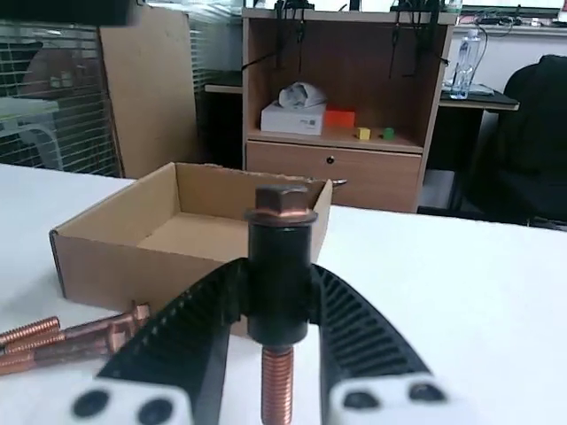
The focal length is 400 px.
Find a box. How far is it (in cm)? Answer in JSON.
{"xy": [280, 119], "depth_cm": 125.7}
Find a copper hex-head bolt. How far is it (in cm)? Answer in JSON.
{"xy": [50, 323], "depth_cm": 23.4}
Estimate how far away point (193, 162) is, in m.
1.66
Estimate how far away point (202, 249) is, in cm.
33.6
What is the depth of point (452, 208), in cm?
214.0
